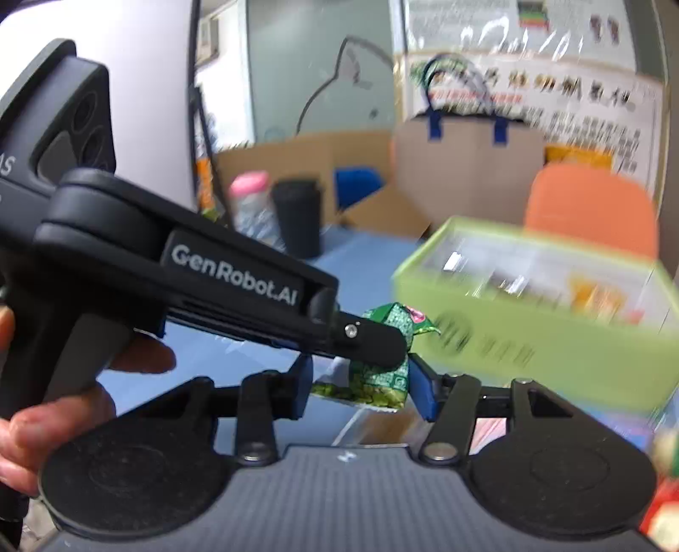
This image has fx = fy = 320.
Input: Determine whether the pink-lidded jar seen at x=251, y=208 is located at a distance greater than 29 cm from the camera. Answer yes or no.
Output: Yes
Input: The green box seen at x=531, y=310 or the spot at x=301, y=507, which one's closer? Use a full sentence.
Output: Looking at the spot at x=301, y=507 and the green box seen at x=531, y=310, what sits nearer the lens is the spot at x=301, y=507.
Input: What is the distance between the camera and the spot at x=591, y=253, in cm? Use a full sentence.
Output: Along the camera's viewing axis, the spot at x=591, y=253 is 28.3 cm out.
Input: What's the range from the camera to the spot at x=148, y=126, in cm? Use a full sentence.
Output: The spot at x=148, y=126 has a depth from the camera of 56.1 cm.
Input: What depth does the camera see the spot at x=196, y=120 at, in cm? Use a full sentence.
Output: Measured from the camera, the spot at x=196, y=120 is 65.6 cm away.
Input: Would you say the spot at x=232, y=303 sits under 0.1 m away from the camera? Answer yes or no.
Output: Yes
